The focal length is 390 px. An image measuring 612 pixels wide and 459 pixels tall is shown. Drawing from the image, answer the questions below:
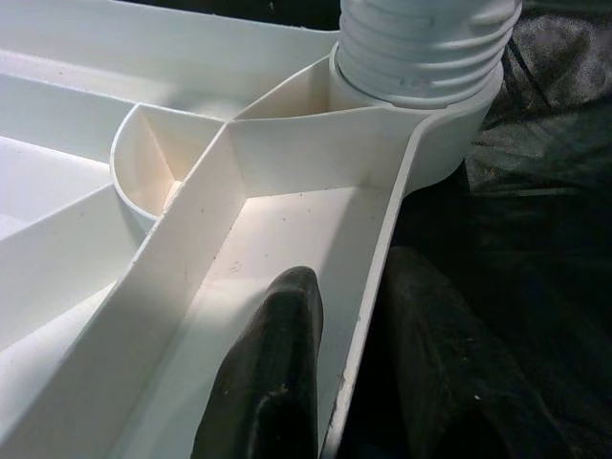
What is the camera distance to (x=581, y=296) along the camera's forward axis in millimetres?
110

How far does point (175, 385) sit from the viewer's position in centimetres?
10.6

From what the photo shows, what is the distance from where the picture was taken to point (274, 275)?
0.401ft

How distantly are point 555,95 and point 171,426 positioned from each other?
17.8 centimetres

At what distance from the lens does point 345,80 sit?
4.87 inches

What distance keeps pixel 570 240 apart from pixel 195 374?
12.1 centimetres

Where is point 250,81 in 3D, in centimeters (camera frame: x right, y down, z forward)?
(-2.6, -6.5, 17.1)

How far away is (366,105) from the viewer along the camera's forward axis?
0.12 metres

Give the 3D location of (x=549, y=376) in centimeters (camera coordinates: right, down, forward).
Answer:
(6.0, 3.7, 9.7)

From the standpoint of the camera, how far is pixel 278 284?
0.318 feet

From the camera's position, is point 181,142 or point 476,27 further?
point 181,142

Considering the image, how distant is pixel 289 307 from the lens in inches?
2.91

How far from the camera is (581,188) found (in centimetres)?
13.3

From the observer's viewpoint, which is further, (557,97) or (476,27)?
(557,97)

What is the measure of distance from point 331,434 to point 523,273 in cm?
8.3

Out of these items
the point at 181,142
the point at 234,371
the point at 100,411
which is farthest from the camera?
the point at 181,142

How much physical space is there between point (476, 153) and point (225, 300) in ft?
0.34

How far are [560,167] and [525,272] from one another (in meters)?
0.05

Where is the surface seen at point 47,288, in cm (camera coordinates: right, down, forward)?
(-7.6, 1.7, 11.2)

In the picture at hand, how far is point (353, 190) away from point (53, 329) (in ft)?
0.35

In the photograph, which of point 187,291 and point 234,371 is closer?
point 234,371

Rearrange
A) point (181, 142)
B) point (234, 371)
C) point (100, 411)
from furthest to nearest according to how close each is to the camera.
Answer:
point (181, 142)
point (100, 411)
point (234, 371)

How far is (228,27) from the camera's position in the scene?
0.16m
